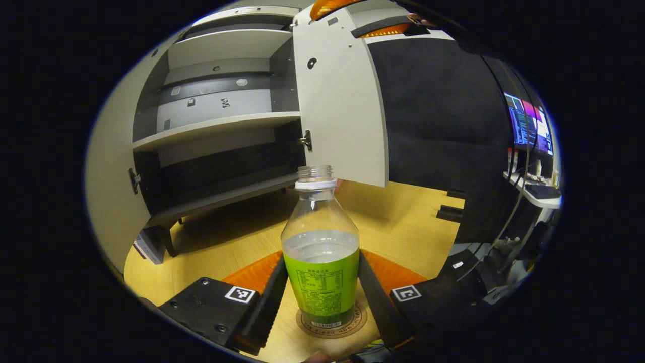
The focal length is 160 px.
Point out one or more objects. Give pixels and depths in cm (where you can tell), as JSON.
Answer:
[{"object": "bottle", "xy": [320, 252], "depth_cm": 9.8}, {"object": "round coaster", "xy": [352, 325]}, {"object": "lit monitor", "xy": [529, 123]}]

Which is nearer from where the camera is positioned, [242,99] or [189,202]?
[189,202]

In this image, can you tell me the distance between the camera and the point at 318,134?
0.37 metres

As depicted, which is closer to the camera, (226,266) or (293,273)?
(293,273)

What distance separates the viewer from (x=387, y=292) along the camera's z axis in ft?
0.22

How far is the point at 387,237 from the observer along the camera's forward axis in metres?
0.34

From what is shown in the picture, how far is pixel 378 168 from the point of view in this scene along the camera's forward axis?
268 millimetres

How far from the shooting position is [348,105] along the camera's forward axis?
0.889 feet

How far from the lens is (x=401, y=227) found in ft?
1.18

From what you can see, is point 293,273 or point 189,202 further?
point 189,202

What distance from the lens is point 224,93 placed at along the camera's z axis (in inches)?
17.82

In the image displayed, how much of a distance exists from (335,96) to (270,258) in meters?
0.33

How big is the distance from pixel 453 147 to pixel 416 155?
16.90 inches

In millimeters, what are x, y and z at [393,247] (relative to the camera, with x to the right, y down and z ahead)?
(157, 157, 300)

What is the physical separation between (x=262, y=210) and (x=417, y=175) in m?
0.93

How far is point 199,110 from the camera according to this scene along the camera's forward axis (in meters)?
0.41

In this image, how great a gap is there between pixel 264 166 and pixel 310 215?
0.57 meters

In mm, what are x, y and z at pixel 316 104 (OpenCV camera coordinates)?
(-12, -215, 341)
